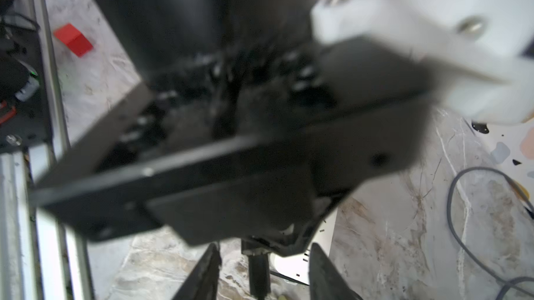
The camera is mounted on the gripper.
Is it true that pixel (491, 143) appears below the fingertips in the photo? No.
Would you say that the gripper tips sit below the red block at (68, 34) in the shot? Yes.
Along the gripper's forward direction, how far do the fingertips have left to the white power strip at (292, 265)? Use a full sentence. To be level with the white power strip at (292, 265), the gripper must still advance 10.5 centimetres.
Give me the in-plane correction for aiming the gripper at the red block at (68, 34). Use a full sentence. Pointing the fingers straight at the red block at (68, 34) calls for a shift of 32.0 centimetres left and 9.1 centimetres up.
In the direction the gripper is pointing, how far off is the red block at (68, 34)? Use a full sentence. In the pointing direction, the distance still to close between the jaws and the red block at (68, 34) is 29.1 centimetres.
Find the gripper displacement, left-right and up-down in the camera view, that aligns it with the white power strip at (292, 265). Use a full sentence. The planar move that aligns the end effector with the white power strip at (292, 265) is 3.7 centimetres right and 16.9 centimetres down.
